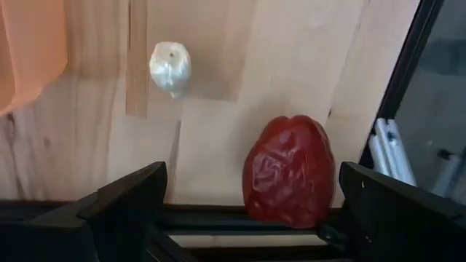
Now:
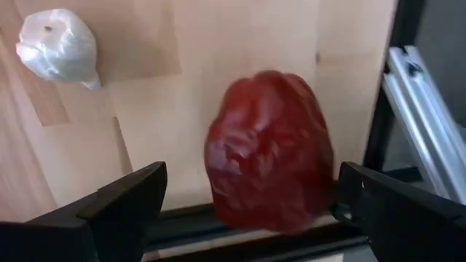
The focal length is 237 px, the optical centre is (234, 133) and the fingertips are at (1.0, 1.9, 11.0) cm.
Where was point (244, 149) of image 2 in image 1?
[281, 163]
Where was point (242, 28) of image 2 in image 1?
[286, 81]
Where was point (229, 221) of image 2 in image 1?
[257, 213]
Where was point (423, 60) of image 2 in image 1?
[398, 131]
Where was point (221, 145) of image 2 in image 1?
[264, 158]
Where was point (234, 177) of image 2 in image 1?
[271, 181]
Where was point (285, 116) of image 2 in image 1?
[312, 147]
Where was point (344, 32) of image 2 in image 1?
[351, 100]
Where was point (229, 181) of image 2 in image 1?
[266, 183]
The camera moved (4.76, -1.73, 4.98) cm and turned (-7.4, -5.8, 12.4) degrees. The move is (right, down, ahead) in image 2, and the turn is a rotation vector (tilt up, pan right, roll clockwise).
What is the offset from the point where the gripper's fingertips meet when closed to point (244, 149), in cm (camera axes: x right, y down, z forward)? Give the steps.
In image 1: (281, 163)
Lens distortion: small
With the camera's turn undone = (281, 163) rotated by (7.4, 5.8, -12.4) degrees = (308, 119)
Shift in x = 308 − 244 = 64 px
Pixels from centre = 308 − 234 = 74 px
Depth = (focal length × move right − pixels from centre × move ahead) ÷ shift = (237 × 4.76 − 74 × 4.98) ÷ 64 = (1128.12 − 368.52) ÷ 64 = 759.6 ÷ 64 = 11.9 cm
Right of the camera = (x − centre x) × depth ÷ focal length = (244 − 234) × 11.9 ÷ 237 = 0.5 cm
Down from the camera = (y − centre y) × depth ÷ focal length = (149 − 133) × 11.9 ÷ 237 = 0.8 cm
Offset = (right, down, depth) − fingertips = (0.5, 0.8, 11.9) − (1.0, 1.9, 11.0) = (-0.5, -1.1, 0.9) cm
Would closing now pinch that exact spot? maybe
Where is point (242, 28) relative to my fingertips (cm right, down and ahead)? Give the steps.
In image 1: (286, 81)
Lens distortion: small
With the camera's turn undone = (286, 81) rotated by (7.4, 5.8, -12.4) degrees = (298, 33)
Shift in x = 298 − 242 = 56 px
Pixels from centre = 298 − 234 = 64 px
Depth = (focal length × move right − pixels from centre × move ahead) ÷ shift = (237 × 4.76 − 64 × 4.98) ÷ 56 = (1128.12 − 318.72) ÷ 56 = 809.4 ÷ 56 = 14.5 cm
Right of the camera = (x − centre x) × depth ÷ focal length = (242 − 234) × 14.5 ÷ 237 = 0.5 cm
Down from the camera = (y − centre y) × depth ÷ focal length = (28 − 133) × 14.5 ÷ 237 = -6.4 cm
Offset = (right, down, depth) − fingertips = (0.5, -6.4, 14.5) − (1.0, 1.9, 11.0) = (-0.5, -8.3, 3.5) cm
Would closing now pinch that exact spot? no
